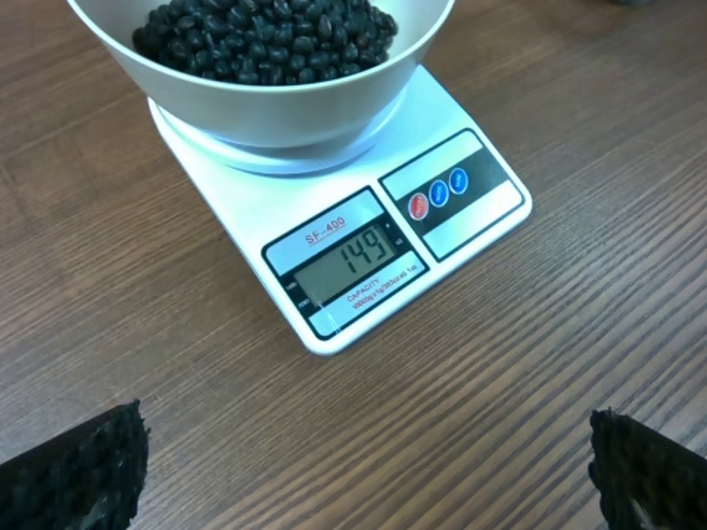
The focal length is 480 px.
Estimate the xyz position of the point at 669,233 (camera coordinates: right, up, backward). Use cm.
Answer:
(19.7, 2.0, -28.5)

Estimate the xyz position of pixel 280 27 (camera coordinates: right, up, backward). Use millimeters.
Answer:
(-36, 117, -237)

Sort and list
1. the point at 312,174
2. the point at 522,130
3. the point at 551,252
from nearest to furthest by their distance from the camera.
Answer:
the point at 312,174 → the point at 551,252 → the point at 522,130

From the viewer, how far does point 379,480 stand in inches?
8.82

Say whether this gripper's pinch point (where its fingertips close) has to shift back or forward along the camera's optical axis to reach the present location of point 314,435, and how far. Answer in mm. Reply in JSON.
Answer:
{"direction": "forward", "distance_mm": 134}

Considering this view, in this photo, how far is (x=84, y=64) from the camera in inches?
11.72

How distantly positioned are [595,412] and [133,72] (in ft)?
0.859

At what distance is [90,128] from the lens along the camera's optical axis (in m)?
0.282

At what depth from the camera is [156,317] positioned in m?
0.245

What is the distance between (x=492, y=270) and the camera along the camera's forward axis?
267mm

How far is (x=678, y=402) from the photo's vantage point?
248 millimetres

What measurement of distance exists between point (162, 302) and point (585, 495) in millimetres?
232

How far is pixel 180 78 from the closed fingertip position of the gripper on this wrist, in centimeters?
14.0

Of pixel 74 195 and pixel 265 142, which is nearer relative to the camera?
pixel 265 142

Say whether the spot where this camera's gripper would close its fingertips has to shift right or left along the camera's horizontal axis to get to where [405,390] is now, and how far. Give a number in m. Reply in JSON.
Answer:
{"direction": "right", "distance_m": 0.022}

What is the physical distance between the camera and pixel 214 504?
0.710ft

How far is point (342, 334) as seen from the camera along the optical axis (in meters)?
0.231

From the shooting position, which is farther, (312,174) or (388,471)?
(312,174)

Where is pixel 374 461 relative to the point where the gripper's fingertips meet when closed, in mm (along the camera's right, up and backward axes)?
(6, -60, -132)

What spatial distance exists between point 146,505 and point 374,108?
0.202 metres

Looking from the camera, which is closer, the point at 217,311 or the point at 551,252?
the point at 217,311

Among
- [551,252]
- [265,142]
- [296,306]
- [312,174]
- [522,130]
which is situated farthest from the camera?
[522,130]

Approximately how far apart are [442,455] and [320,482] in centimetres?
6.0

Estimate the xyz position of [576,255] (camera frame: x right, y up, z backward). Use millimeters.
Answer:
(132, 6, -275)

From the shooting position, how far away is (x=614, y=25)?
348mm

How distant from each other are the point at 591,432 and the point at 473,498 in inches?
2.82
